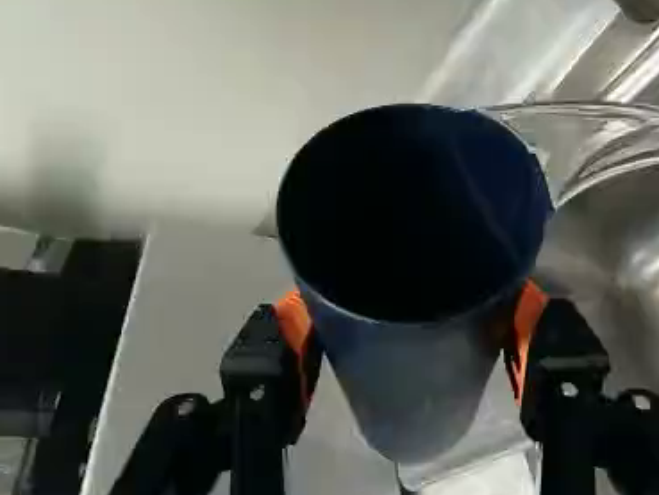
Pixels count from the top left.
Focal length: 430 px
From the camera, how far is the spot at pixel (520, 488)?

Roughly 14.5 inches

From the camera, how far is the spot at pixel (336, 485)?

Roughly 18.2 inches

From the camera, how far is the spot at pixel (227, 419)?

Roughly 5.3 inches

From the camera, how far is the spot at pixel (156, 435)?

Roughly 5.0 inches

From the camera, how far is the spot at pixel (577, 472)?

Roughly 3.8 inches

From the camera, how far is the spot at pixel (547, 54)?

Roughly 16.5 inches

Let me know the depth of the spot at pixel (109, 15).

Roughly 16.9 inches

